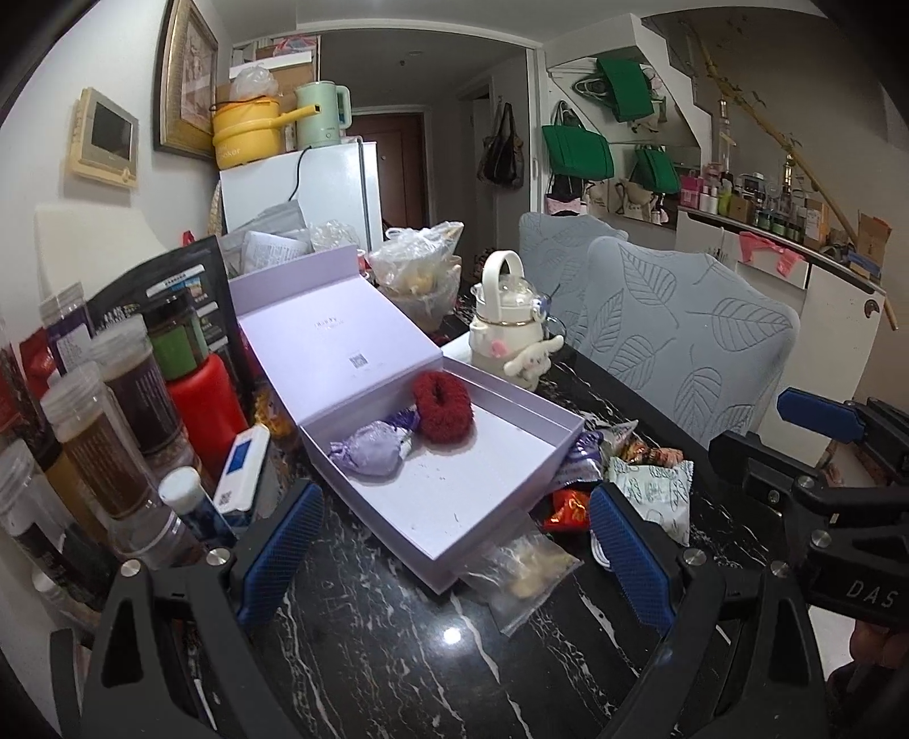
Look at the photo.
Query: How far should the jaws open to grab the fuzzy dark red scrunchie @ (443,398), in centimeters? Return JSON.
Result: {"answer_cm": 6.1}
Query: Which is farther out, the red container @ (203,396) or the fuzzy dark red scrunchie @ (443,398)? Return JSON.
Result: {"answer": "fuzzy dark red scrunchie"}
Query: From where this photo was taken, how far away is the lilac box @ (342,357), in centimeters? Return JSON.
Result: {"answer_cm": 42.8}
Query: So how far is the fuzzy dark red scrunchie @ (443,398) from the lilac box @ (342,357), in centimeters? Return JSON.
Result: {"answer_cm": 13.9}
